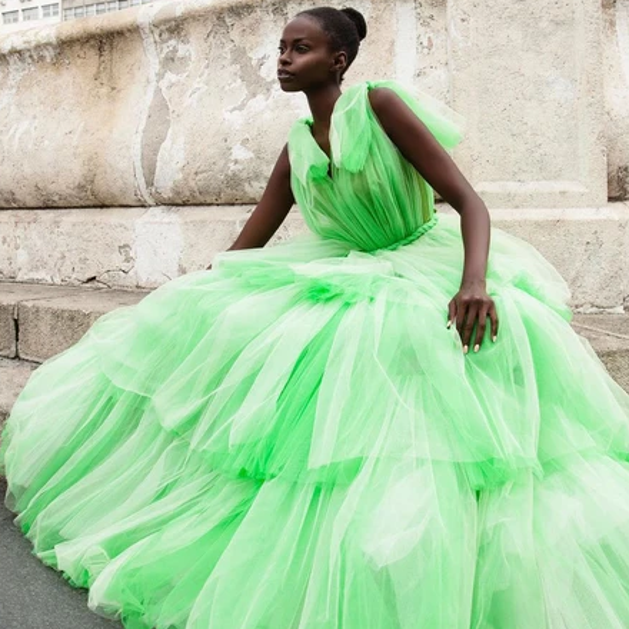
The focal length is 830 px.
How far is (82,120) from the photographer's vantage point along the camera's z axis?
411 cm

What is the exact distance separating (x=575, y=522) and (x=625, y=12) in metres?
2.46

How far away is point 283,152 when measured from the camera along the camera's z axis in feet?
8.41

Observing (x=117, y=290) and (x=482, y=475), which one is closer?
(x=482, y=475)

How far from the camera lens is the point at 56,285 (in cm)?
412

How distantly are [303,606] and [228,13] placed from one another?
9.34 ft

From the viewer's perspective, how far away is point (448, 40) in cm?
314

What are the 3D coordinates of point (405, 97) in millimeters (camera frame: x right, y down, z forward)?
(250, -596, 2266)

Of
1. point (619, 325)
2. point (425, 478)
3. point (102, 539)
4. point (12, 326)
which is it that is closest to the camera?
point (425, 478)

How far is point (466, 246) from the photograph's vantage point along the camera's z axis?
6.80 ft

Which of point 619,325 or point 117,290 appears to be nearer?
point 619,325

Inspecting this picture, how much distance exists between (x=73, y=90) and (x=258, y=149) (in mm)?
1265

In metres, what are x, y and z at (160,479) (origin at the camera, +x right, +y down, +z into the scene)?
(-0.39, 0.42, 2.11)

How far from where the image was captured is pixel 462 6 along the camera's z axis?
3.09 metres

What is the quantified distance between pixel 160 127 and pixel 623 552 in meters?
2.91

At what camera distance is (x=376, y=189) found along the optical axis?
2.28 meters

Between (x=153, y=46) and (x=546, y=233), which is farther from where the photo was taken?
(x=153, y=46)

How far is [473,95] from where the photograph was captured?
121 inches

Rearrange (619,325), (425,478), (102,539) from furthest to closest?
1. (619,325)
2. (102,539)
3. (425,478)

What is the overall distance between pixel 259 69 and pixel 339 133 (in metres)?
1.49

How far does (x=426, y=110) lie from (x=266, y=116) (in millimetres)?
1343

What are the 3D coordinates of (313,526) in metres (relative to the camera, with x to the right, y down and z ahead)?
(0.00, 0.42, 1.65)

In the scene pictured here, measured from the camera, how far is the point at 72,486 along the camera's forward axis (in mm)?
2312
